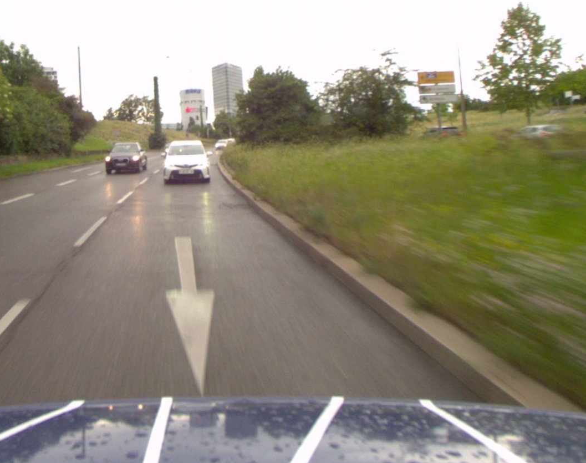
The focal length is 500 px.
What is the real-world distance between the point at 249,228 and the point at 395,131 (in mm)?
19728

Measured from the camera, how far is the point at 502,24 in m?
49.5

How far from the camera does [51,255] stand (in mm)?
7266

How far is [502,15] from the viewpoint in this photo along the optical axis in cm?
4928

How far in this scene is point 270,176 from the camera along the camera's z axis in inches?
576

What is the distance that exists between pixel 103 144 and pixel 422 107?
1403 inches

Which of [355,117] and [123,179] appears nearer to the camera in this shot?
[123,179]

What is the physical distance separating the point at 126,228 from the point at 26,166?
1887cm

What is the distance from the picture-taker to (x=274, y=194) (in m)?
11.2

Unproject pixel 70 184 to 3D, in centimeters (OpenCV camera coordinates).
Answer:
(-894, -172, 1886)

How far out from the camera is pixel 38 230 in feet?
30.1

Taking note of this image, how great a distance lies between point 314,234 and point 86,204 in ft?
25.7

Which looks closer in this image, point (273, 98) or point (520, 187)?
point (520, 187)

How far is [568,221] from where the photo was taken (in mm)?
6856

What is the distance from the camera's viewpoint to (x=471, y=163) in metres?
11.4

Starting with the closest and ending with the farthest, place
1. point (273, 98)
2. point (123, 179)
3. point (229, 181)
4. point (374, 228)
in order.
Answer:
point (374, 228), point (229, 181), point (123, 179), point (273, 98)

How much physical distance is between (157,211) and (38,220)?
9.01 feet

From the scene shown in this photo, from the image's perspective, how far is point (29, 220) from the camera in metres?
10.2

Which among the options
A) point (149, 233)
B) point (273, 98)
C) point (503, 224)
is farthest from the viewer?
point (273, 98)

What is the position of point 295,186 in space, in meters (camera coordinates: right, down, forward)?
(-0.03, -1.04, 11.84)

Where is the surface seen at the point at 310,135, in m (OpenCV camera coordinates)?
(0.69, -4.68, 25.08)

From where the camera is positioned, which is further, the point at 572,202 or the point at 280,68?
the point at 280,68

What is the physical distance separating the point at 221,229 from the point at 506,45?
47.4 metres
